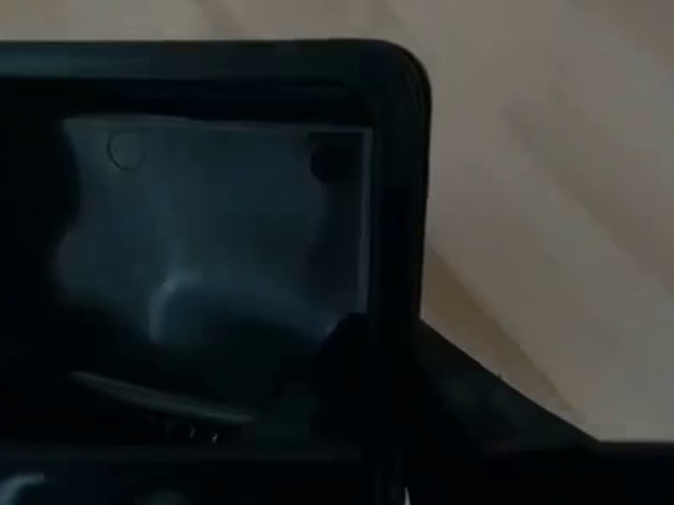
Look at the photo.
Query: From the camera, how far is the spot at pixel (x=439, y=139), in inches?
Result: 7.8 in, roughly.
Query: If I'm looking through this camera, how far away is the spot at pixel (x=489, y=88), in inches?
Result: Depth: 7.6 in.
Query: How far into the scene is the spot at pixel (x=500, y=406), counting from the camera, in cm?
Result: Around 6.8 cm.
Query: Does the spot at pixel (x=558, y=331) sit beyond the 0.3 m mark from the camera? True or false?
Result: False.
